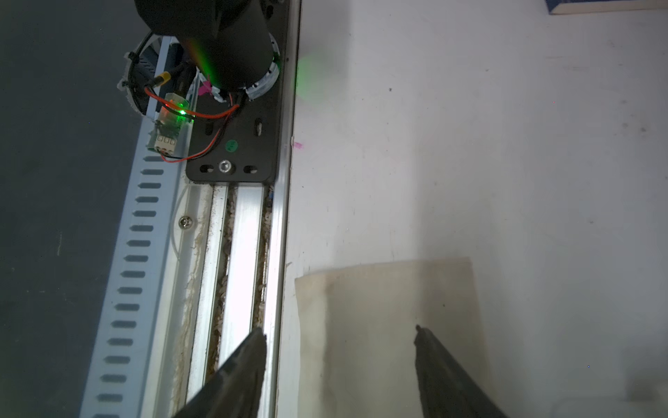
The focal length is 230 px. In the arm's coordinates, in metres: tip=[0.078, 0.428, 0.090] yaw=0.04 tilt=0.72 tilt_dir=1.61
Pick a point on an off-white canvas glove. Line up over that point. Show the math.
Off-white canvas glove: pixel (383, 300)
Spot straight below the gripper: (337, 312)
Gap right in the image ~ 0.032 m
Gap up in the image ~ 0.009 m
Image right, in the arm's axes = (cos(yaw), sin(yaw)) = (cos(0.04), sin(0.04)) = (0.999, 0.040)
Image up, in the arm's axes = (-sin(yaw), cos(yaw)) = (-0.040, 0.999)
Move = gap right * image right + gap up * image up = 0.032 * (0.999, 0.040) + 0.009 * (-0.040, 0.999) = (0.032, 0.010) m
New position = tip + move = (0.078, 0.428) + (0.032, 0.010) = (0.110, 0.438) m
Distance to move = sqrt(0.032**2 + 0.010**2) = 0.034 m
Lined up before the move (within 0.02 m)? 0.034 >= 0.02, so no
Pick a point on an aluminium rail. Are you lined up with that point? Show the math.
Aluminium rail: pixel (246, 235)
Spot straight below the gripper: (337, 312)
Gap right in the image ~ -0.071 m
Gap up in the image ~ 0.051 m
Image right, in the arm's axes = (cos(yaw), sin(yaw)) = (cos(0.04), sin(0.04)) = (0.999, 0.040)
Image up, in the arm's axes = (-sin(yaw), cos(yaw)) = (-0.040, 0.999)
Move = gap right * image right + gap up * image up = -0.071 * (0.999, 0.040) + 0.051 * (-0.040, 0.999) = (-0.073, 0.048) m
New position = tip + move = (0.078, 0.428) + (-0.073, 0.048) = (0.005, 0.476) m
Distance to move = sqrt((-0.073)**2 + 0.048**2) = 0.087 m
Lined up (within 0.02 m)? 0.087 >= 0.02, so no
